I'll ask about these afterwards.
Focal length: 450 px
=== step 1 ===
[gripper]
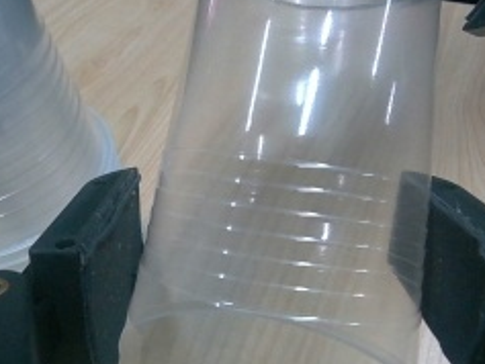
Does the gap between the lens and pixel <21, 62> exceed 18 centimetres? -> nope
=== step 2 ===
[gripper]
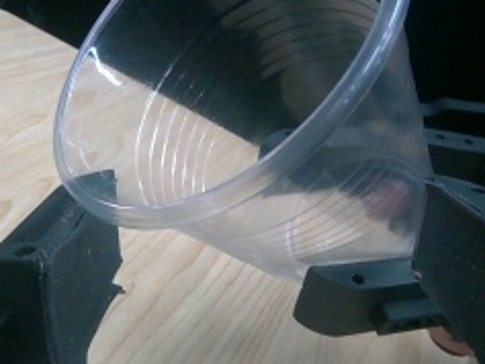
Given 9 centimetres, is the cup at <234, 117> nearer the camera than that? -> nope
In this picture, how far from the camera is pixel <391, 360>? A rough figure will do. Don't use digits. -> twenty-eight centimetres
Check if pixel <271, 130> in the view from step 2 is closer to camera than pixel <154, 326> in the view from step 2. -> yep
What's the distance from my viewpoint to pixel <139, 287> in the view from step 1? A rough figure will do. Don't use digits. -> ten centimetres
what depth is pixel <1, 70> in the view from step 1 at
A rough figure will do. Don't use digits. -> ten centimetres
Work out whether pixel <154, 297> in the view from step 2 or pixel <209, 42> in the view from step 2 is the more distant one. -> pixel <154, 297> in the view from step 2
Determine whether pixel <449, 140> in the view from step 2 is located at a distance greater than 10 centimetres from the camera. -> yep
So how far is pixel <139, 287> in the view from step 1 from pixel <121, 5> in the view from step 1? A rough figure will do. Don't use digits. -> thirty-eight centimetres
